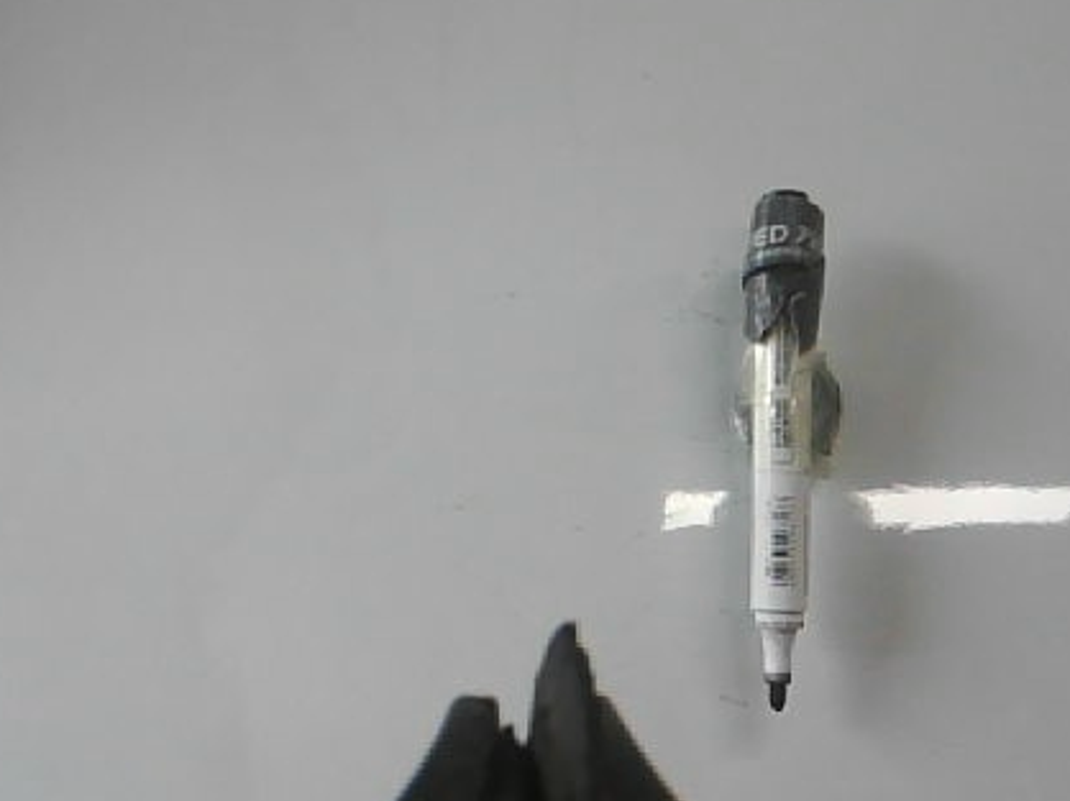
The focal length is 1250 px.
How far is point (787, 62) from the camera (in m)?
0.368
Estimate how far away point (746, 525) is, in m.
0.353
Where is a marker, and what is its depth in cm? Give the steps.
Location: (794, 395)
Endpoints: (787, 190), (798, 632)
Apparent span = √((798 - 787)² + (632 - 190)²) = 442 px
Real span ≈ 11.2 cm
Depth = focal length · real span / apparent span = 1250 · 11.2 / 442 = 31.7 cm
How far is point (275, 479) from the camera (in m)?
0.360
